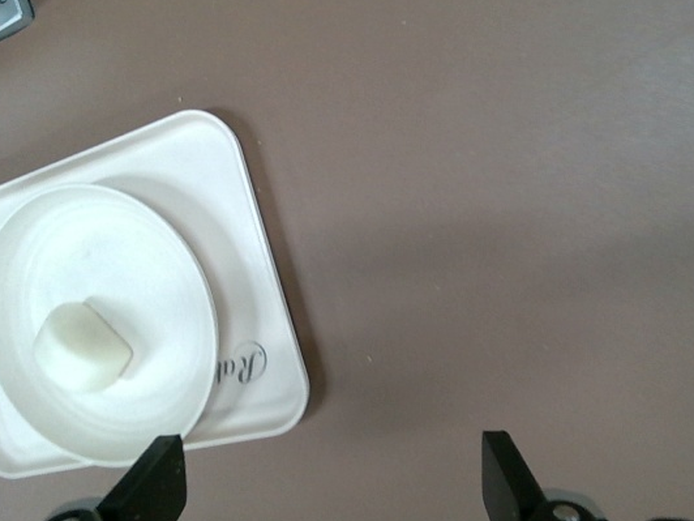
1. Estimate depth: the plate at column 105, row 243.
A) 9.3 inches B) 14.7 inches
B
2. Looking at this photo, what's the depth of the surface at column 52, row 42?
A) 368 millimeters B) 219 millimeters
A
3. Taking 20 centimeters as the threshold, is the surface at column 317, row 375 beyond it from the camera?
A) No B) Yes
B
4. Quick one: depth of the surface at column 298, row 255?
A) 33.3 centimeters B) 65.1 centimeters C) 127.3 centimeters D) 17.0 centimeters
A
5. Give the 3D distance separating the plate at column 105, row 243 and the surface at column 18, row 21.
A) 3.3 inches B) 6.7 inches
B
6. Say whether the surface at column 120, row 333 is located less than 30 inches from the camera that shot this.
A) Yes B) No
A
